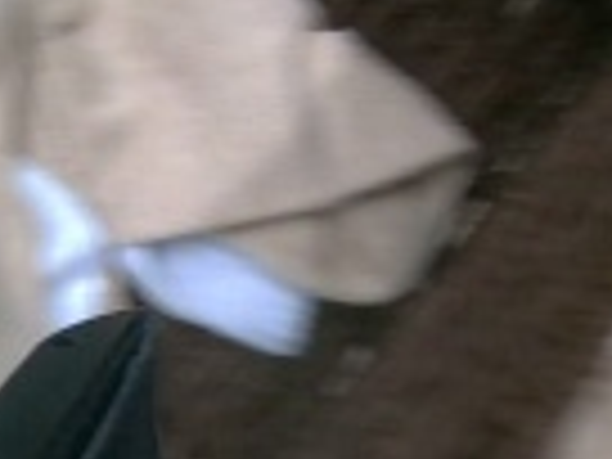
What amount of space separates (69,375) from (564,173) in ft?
0.49

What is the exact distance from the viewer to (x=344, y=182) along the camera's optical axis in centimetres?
22.6

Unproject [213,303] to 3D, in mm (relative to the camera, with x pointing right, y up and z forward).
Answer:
(-21, -18, 230)

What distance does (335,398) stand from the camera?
24.0cm

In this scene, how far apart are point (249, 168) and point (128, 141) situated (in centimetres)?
2.9

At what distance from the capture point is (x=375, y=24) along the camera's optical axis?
26.1 cm

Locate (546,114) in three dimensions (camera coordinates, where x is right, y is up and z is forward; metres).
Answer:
(0.065, 0.030, 0.263)

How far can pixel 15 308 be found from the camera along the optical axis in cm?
20.2

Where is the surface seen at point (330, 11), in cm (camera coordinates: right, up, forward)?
(0.7, 5.6, 26.0)

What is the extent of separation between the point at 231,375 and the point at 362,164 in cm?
6.0

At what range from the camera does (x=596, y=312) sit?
0.475 ft

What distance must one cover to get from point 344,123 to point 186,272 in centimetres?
5.0

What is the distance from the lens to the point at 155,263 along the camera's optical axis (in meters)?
0.23

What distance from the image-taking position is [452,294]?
215 mm

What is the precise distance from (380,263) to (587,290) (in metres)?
0.08

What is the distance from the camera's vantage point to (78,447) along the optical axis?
0.08 m

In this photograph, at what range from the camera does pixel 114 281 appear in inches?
8.91

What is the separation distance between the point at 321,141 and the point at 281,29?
0.088 ft
